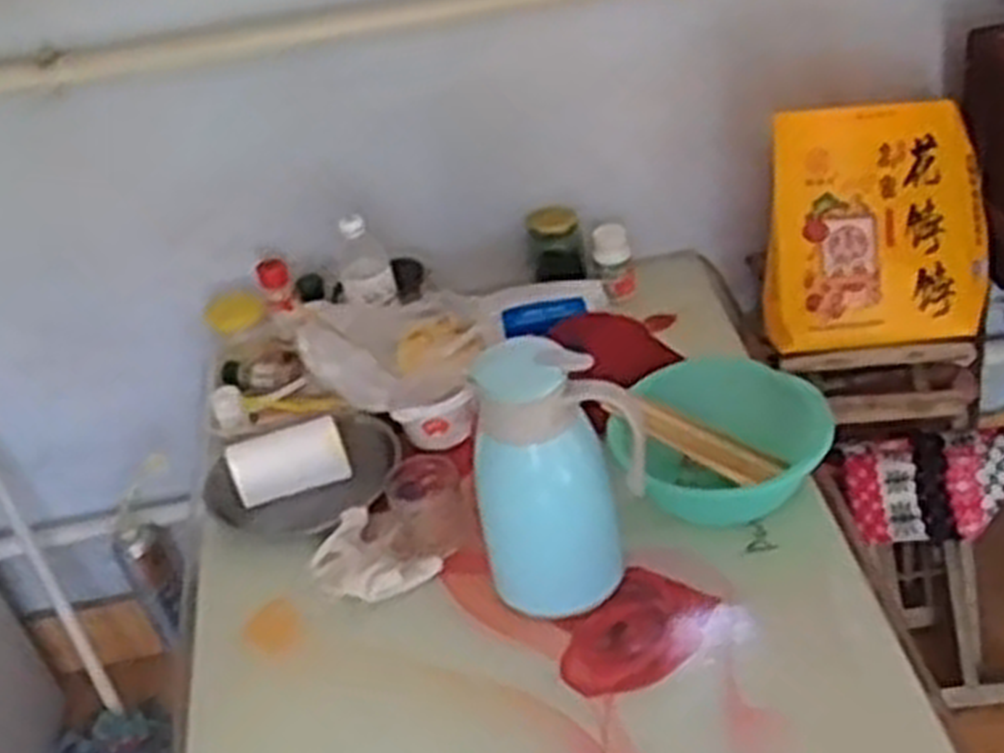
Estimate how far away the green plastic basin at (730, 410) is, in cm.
143.6
